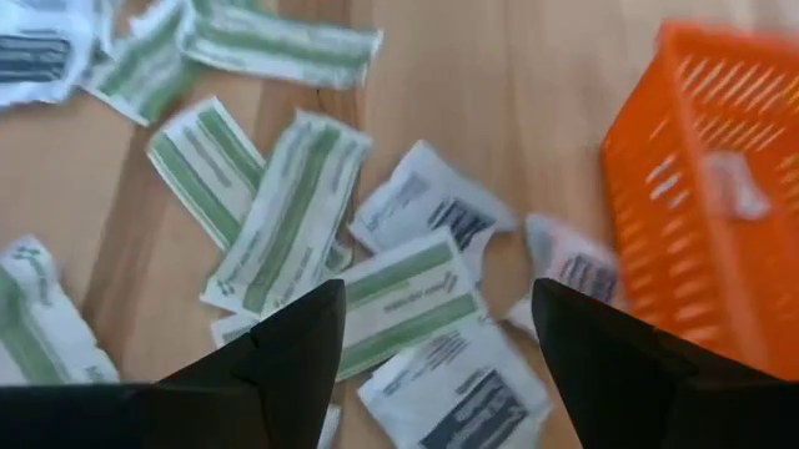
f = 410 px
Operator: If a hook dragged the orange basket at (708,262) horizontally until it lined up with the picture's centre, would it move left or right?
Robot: Left
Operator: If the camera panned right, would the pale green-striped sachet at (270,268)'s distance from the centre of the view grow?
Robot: Yes
